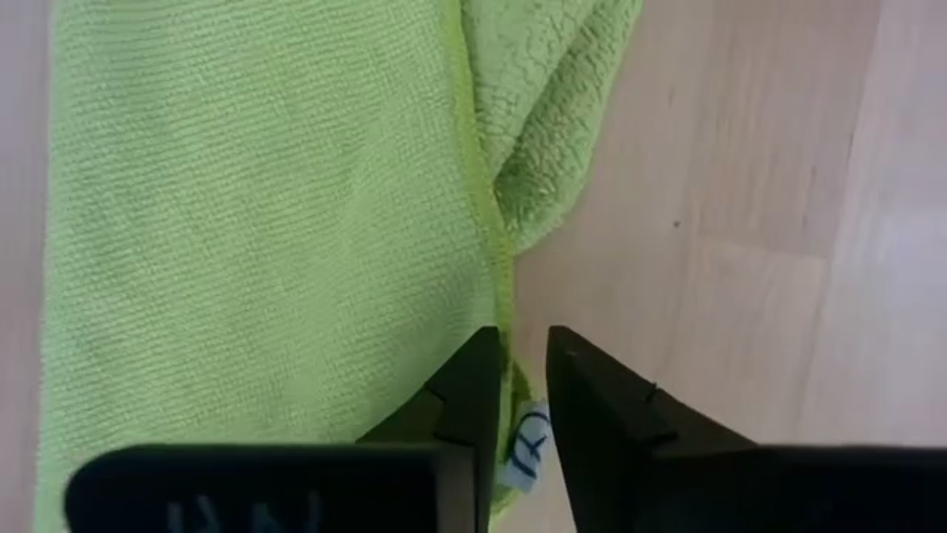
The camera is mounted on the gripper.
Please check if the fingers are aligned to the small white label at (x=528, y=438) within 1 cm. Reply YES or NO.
NO

